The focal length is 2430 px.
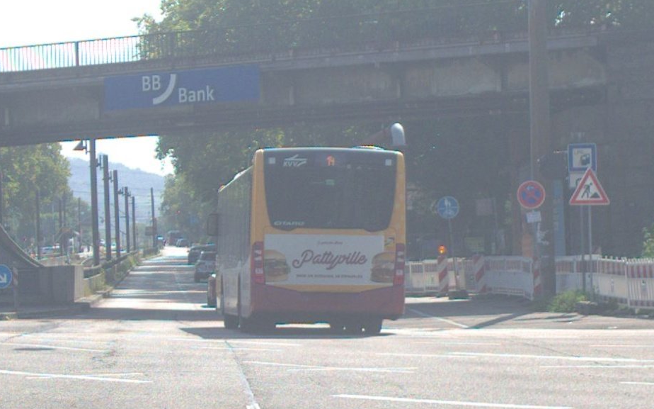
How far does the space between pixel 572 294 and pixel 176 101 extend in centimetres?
1575

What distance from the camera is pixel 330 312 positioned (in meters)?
39.2

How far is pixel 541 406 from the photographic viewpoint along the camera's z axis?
22.4 m

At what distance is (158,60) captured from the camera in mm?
66632

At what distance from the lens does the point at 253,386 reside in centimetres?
2512

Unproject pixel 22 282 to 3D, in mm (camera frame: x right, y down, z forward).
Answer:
(-7687, 1946, 60870)

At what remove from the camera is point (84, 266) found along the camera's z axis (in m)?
68.3

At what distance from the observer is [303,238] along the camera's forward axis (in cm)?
3890

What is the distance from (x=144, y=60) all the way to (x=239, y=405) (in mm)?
44373

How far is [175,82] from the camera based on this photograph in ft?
213

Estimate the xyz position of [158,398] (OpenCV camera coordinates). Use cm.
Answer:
(-165, 189, 2371)

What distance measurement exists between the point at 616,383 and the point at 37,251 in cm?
5141

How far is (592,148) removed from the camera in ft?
172

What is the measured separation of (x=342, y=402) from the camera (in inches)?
906

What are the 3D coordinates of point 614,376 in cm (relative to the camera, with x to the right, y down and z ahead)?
(310, 185, 2644)

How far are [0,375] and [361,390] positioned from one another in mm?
4639
